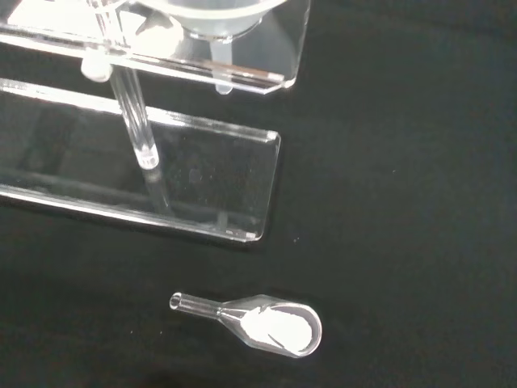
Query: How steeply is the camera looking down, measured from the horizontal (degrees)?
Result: 66
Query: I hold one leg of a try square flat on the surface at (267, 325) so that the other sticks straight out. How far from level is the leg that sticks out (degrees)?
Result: 61
